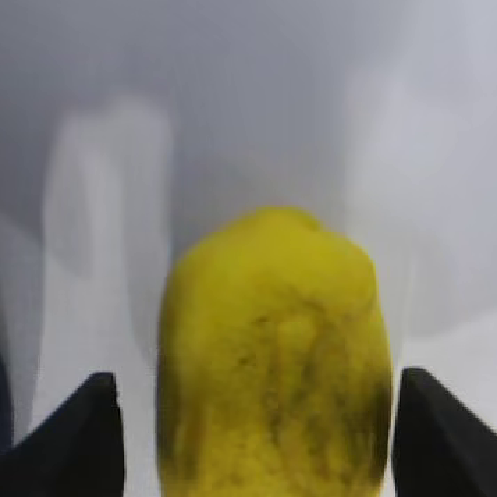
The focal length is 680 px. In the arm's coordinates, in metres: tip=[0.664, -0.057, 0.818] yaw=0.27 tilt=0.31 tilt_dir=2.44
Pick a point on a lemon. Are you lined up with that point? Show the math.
Lemon: at (274, 397)
Going straight down, the gripper lands at: (252, 418)
Error right in the picture ≈ 0.006 m
Error up in the picture ≈ 0.009 m
Picture right, in the arm's axes = (cos(yaw), sin(yaw)) = (cos(0.27), sin(0.27)) = (0.964, 0.267)
Picture up, in the arm's axes = (-sin(yaw), cos(yaw)) = (-0.267, 0.964)
Move = error right × picture right + error up × picture up = 0.006 × (0.964, 0.267) + 0.009 × (-0.267, 0.964) = (0.003, 0.010) m
New position = tip + move = (0.664, -0.057) + (0.003, 0.010) = (0.667, -0.047) m
Distance to move = √(0.003² + 0.010²) = 0.010 m
Lined up (within 0.02 m)? 0.010 < 0.02, so yes
